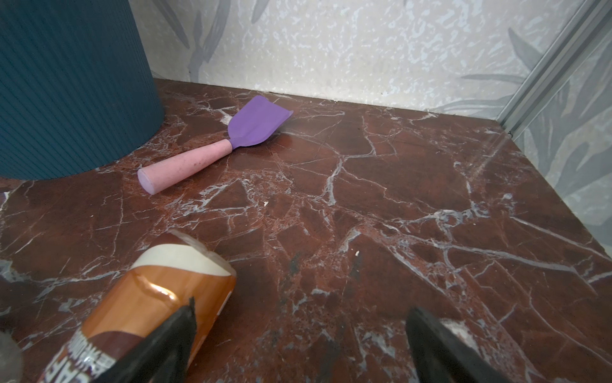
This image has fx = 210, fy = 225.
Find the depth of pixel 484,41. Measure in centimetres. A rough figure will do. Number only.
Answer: 33
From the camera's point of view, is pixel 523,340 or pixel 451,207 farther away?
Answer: pixel 451,207
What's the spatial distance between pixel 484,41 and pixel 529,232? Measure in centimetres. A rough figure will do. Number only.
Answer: 28
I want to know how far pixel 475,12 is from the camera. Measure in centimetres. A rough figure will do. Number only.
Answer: 31
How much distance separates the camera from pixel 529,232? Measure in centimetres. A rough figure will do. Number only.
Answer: 22
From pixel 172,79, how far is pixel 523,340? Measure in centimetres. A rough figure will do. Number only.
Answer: 60
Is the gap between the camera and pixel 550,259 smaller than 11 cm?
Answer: no
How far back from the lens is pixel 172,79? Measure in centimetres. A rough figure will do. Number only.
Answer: 44
